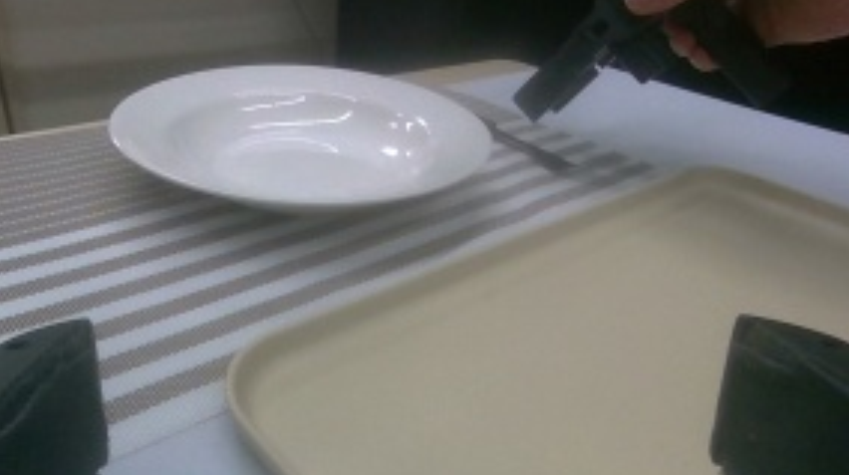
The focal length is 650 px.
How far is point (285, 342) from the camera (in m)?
0.245
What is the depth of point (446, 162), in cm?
35.8
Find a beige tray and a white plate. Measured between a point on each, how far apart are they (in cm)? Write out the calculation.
Beige tray: pixel (473, 413), depth: about 23.1 cm
White plate: pixel (300, 138), depth: about 42.1 cm
Gap in the image plane: about 16.3 cm
Depth gap = 42.1 - 23.1 = 19.0 cm
Total distance = sqrt(gap in the image plane^2 + depth gap^2) = sqrt(16.3^2 + 19.0^2) = 25.0 cm
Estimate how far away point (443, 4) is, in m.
1.283
